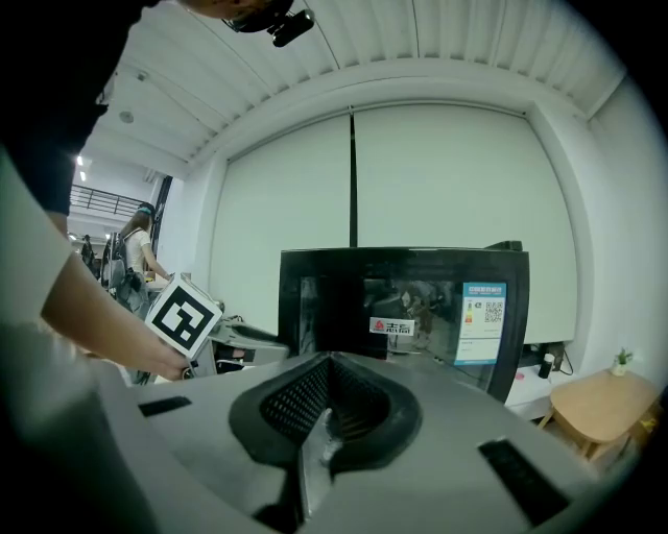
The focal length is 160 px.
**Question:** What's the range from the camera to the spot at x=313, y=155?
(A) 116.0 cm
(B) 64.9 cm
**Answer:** A

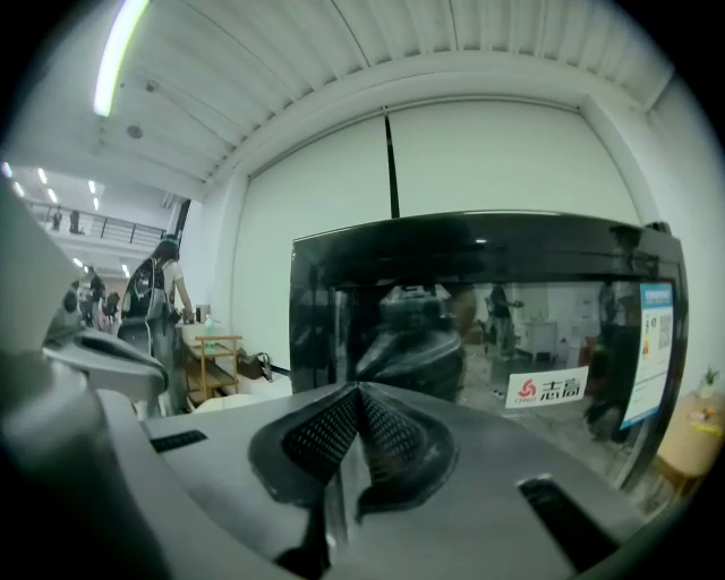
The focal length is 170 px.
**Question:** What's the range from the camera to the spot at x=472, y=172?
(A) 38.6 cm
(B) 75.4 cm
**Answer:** B

